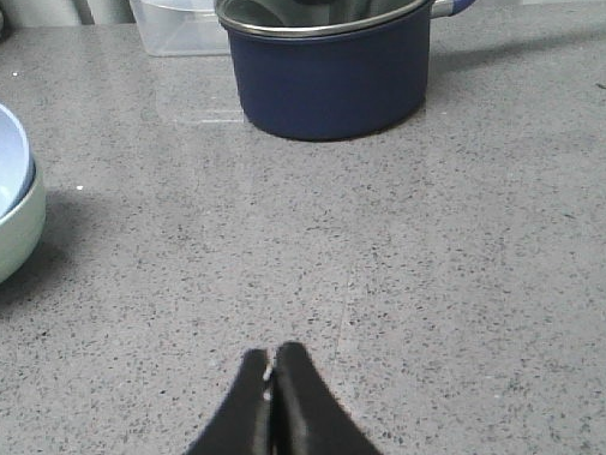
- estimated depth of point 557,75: 50.5 cm
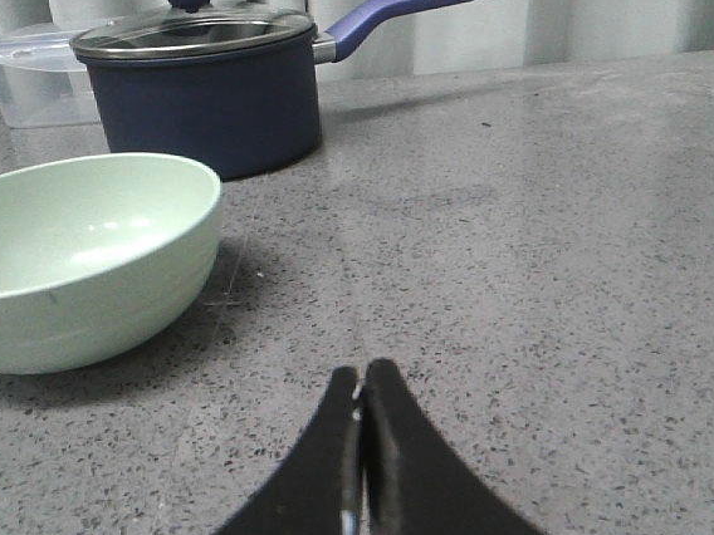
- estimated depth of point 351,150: 46.0 cm
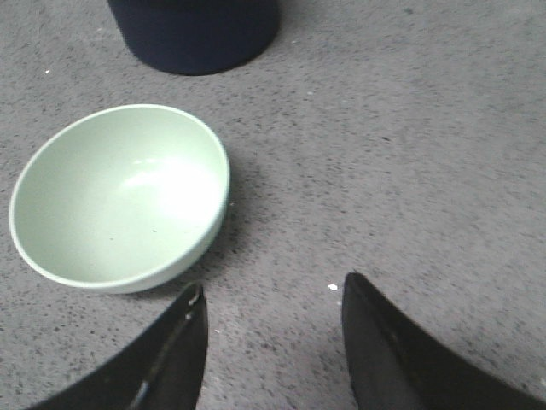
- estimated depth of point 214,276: 28.3 cm
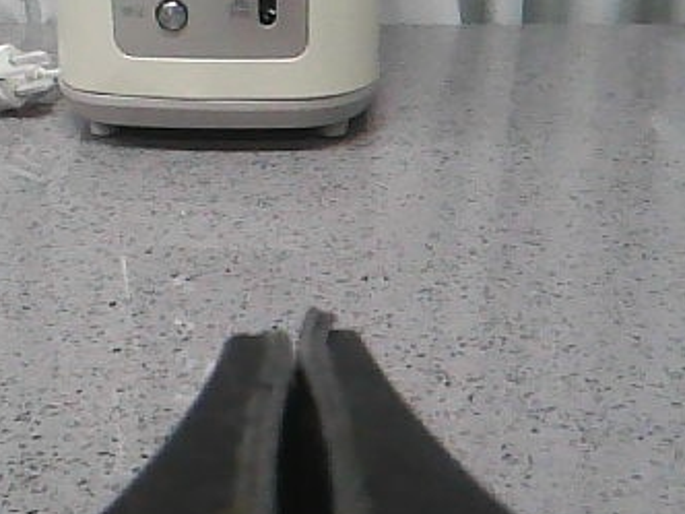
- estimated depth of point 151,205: 39.6 cm
